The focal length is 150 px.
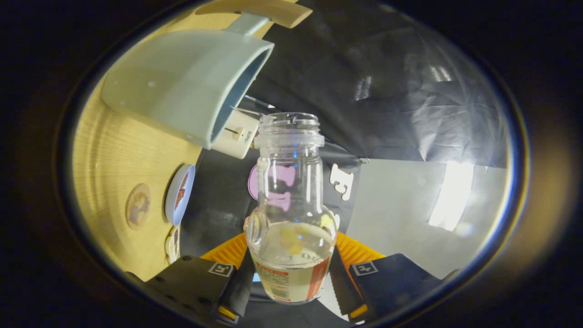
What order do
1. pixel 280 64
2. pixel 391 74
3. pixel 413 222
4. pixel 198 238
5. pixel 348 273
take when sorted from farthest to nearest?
pixel 413 222 > pixel 198 238 > pixel 280 64 > pixel 391 74 > pixel 348 273

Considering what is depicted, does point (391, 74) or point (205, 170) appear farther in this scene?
point (205, 170)

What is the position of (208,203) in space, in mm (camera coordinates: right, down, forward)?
(-449, 202, 664)

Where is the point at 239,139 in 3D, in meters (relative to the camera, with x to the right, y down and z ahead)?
(-0.147, -0.092, 0.365)

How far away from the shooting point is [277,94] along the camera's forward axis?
0.724 meters

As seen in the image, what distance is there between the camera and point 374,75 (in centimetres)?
41.4

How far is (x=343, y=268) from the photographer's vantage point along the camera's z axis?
7.2 cm

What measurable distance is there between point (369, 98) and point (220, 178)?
886mm

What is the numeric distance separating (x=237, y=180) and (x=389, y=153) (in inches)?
47.14

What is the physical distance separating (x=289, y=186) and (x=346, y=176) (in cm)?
138.5

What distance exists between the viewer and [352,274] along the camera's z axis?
0.062 metres

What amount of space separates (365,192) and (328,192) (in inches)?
22.48

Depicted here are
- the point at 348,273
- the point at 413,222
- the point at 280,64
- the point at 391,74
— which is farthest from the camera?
the point at 413,222

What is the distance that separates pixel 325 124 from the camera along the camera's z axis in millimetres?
950

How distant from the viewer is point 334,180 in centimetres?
126.0

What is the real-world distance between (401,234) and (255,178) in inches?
59.89

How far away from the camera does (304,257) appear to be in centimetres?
7.5

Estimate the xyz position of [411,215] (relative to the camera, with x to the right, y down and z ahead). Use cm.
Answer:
(118.9, 53.7, 110.8)

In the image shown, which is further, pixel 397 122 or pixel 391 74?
pixel 397 122

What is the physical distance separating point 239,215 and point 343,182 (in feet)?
3.166

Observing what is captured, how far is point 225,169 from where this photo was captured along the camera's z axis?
74.4 cm

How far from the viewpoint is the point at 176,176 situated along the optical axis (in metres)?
0.241

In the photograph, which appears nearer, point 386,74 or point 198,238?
point 386,74
